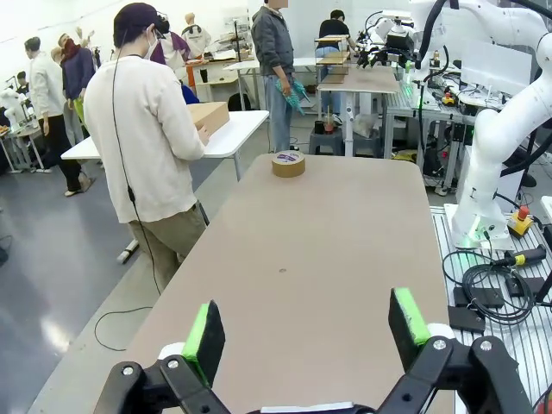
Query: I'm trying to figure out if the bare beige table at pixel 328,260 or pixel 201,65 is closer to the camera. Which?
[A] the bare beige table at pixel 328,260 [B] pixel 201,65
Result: [A] the bare beige table at pixel 328,260
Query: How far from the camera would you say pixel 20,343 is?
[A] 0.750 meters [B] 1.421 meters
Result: [B] 1.421 meters
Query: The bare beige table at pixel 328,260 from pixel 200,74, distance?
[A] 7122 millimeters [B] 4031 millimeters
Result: [B] 4031 millimeters
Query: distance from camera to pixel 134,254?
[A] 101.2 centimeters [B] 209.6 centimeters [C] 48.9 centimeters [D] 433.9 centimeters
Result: [B] 209.6 centimeters
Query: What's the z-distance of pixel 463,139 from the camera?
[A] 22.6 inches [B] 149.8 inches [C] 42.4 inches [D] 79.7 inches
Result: [D] 79.7 inches
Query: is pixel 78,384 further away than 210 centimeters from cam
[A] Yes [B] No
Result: [B] No
